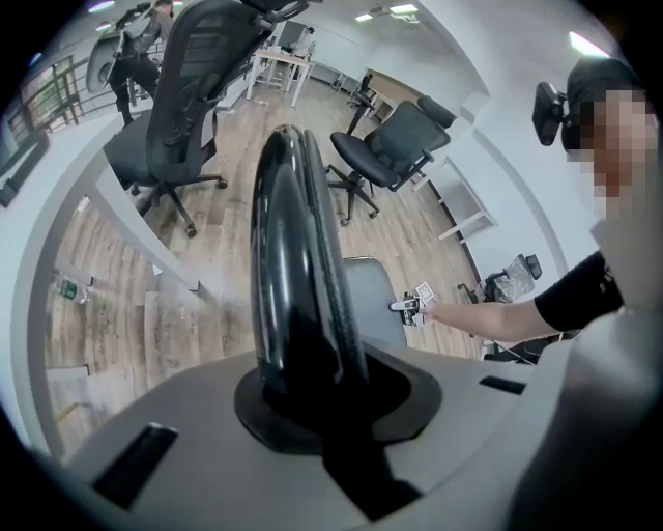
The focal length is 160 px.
Let me know the depth of the surface at (324,337). [centimeters] Spell it out.
Answer:
six centimetres
Let me know the depth of the backrest located at (294,270). [centimeters] Spell it out.
Answer:
six centimetres
Let me know the depth of the surface at (397,129). [centimeters] Spell it out.
Answer:
one hundred centimetres
